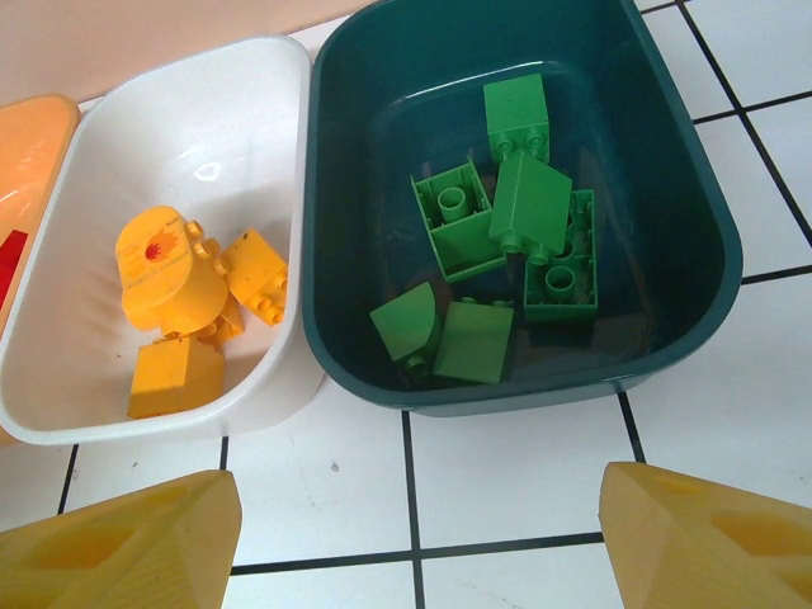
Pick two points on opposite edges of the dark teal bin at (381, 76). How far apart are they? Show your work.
Physical size ~ 17.0 cm
Edges: (305, 208), (728, 208)
Apparent size = 728 - 305 = 423 px
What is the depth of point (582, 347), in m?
0.231
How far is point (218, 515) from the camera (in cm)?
8.5
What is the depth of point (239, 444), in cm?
26.2
